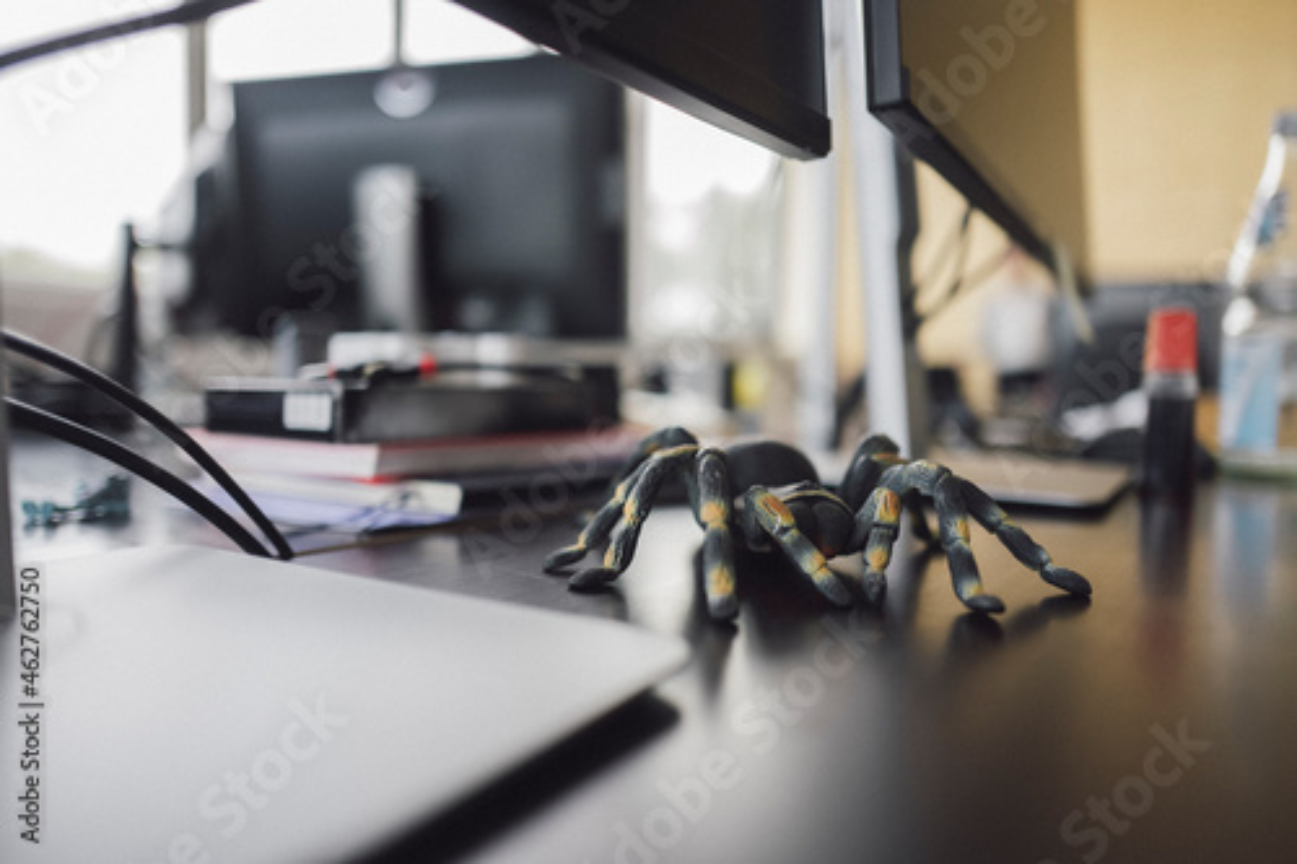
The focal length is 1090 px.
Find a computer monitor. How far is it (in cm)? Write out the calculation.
Location: (460, 201)
Opposite edges: (195, 216), (621, 190)
Size in the image = sqrt((621 - 195)^2 + (216 - 190)^2) = 427 px
Actual size ≈ 44.3 cm
Distance = focal length * actual size / size in the image = 1090 * 44.3 / 427 = 113.1 cm
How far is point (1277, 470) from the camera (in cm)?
87.9
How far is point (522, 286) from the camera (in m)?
1.126
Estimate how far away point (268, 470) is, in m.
0.602
